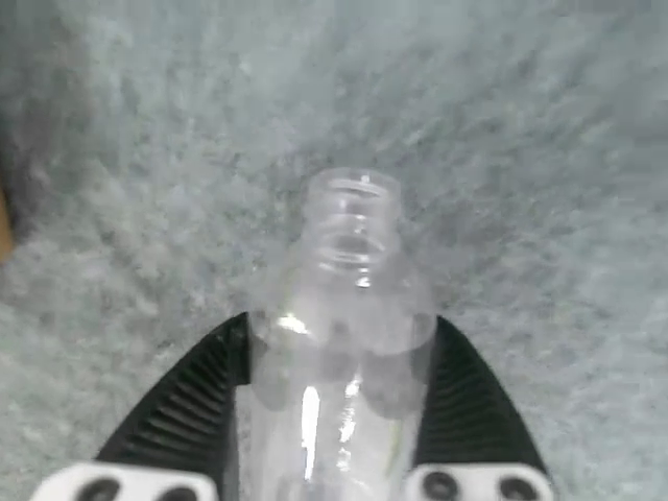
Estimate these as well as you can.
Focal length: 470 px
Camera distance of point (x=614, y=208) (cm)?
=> 12.3 centimetres
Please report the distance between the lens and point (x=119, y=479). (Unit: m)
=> 0.073 metres
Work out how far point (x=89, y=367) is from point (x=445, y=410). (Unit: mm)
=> 119 millimetres
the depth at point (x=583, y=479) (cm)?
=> 16.9 centimetres
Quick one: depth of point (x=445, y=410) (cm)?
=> 9.6 centimetres
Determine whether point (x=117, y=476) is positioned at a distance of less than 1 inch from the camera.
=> No
